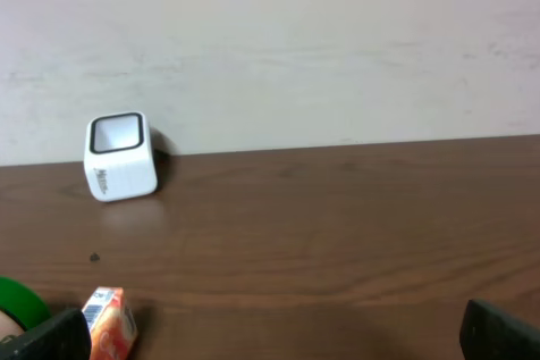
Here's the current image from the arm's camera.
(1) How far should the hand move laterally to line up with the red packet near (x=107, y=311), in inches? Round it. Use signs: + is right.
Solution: -4
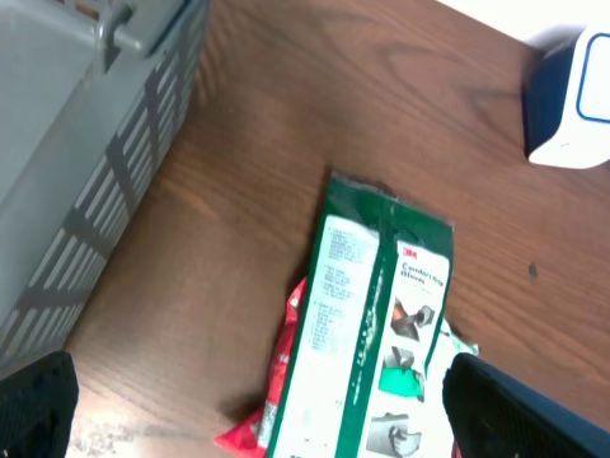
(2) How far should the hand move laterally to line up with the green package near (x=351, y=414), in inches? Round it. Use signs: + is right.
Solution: 3
